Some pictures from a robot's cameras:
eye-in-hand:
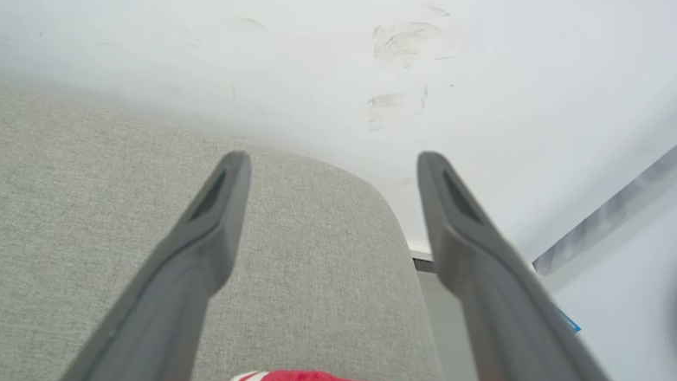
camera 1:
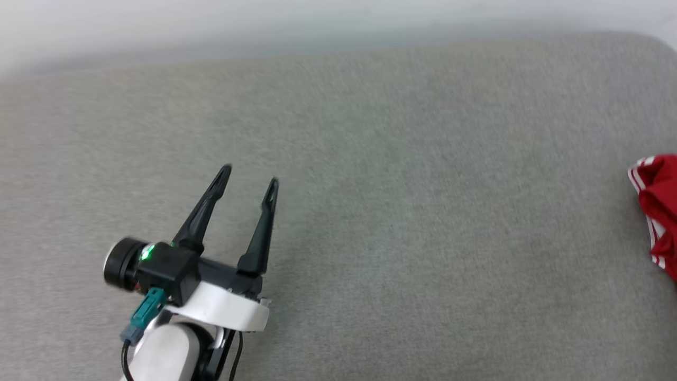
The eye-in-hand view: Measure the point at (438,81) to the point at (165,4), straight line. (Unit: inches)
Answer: 14.0 inches
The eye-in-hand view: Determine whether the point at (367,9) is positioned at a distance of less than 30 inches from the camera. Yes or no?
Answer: yes
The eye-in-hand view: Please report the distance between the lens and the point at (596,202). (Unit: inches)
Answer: 30.7 inches
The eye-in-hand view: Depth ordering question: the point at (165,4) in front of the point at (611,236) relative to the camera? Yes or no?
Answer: yes
